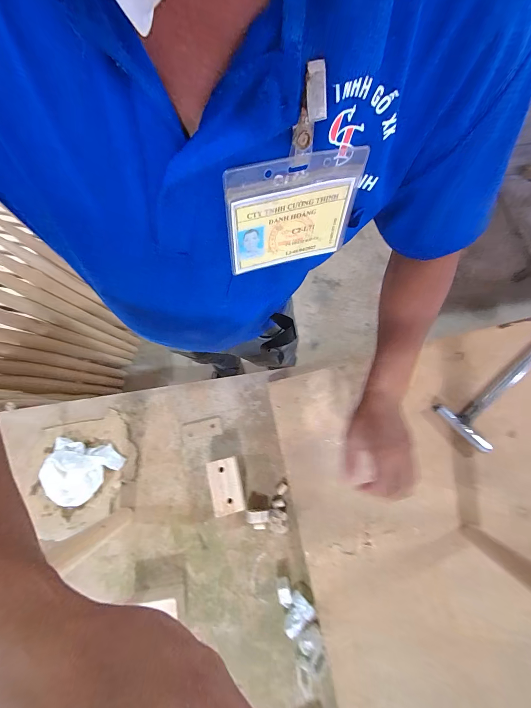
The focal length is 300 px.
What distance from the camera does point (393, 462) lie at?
395mm

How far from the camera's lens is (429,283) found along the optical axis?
39.4 cm

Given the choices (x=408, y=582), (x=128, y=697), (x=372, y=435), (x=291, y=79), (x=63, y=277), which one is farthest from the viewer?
(x=63, y=277)

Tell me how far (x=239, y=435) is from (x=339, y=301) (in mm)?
1165

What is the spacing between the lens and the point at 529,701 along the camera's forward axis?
0.423 meters

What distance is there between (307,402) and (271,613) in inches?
14.40

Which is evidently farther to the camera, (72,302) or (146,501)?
(72,302)

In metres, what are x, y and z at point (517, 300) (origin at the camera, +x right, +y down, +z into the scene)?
(1.343, -0.282, 1.575)

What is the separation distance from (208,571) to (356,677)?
0.925 feet

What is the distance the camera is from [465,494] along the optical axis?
1.653 feet

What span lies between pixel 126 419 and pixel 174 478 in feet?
0.506

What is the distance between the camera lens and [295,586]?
0.514 m

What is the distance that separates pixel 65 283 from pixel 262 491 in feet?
3.209

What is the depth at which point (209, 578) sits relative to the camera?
52.1 cm

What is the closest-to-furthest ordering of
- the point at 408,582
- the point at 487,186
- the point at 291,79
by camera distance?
the point at 291,79 < the point at 487,186 < the point at 408,582

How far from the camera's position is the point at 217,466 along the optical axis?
533 mm

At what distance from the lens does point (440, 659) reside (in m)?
0.452

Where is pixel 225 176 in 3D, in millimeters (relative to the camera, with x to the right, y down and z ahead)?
(-23, -104, 173)

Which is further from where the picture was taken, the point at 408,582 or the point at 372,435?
the point at 408,582

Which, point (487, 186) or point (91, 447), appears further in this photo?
point (91, 447)

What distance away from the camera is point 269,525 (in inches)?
21.00

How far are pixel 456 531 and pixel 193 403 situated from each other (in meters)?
0.517

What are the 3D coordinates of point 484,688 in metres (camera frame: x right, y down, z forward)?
(0.321, 0.490, 0.433)
